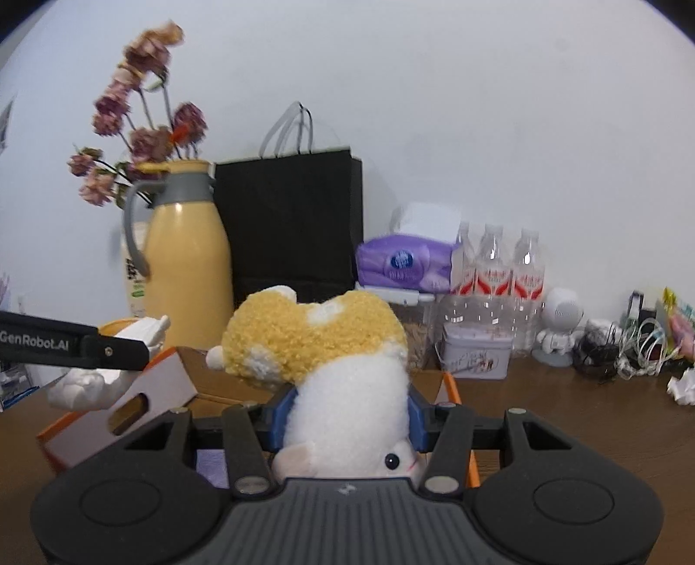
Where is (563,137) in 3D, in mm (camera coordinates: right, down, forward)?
(391, -322, 427)

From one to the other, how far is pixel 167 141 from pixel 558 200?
2.197 ft

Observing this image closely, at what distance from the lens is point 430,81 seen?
0.45 metres

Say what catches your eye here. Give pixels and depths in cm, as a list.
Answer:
- purple tissue pack (404, 261): 41.8 cm
- paper wad (83, 383): 13.7 cm

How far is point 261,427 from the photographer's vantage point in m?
0.10

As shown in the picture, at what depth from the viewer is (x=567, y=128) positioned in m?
0.42

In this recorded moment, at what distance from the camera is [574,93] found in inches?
15.38

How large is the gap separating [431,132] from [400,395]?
1.704 ft

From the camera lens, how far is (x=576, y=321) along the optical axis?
1.493 feet

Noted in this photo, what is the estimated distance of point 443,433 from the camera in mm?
79

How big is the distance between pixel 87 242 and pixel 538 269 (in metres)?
1.13

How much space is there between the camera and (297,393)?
124 millimetres

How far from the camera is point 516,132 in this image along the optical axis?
0.45 m

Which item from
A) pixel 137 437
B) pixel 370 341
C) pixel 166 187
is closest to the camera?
pixel 137 437

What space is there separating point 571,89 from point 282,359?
26.97 inches

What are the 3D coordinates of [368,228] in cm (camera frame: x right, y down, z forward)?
(3.4, -15.0, 55.5)

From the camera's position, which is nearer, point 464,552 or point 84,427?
point 464,552

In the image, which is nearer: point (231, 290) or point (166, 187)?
point (166, 187)
